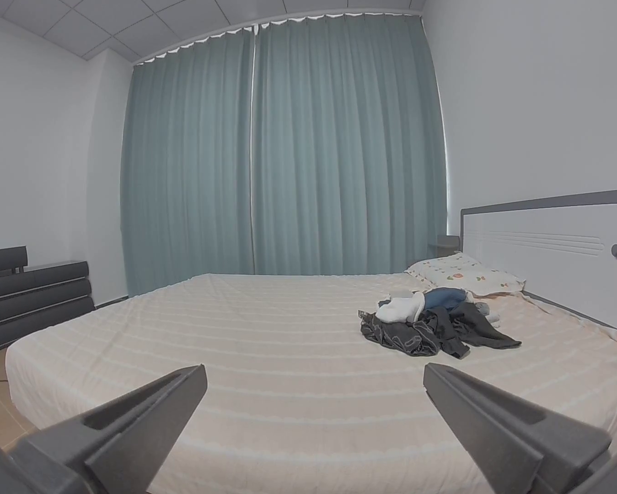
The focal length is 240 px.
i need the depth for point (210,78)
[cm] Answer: Approx. 199.2cm
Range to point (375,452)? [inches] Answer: Approx. 11.1in
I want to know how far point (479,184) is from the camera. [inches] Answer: Approx. 50.9in
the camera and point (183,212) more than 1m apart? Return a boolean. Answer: True
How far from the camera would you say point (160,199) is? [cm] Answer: Approx. 216.8cm
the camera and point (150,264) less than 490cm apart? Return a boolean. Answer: True
